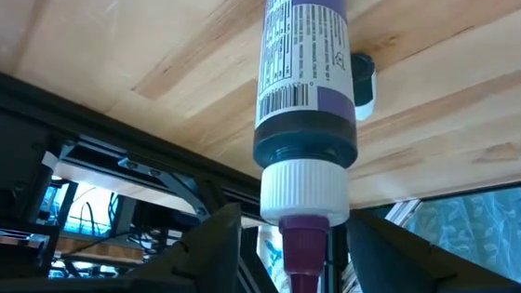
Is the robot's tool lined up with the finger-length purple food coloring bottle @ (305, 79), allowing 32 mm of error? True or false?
false
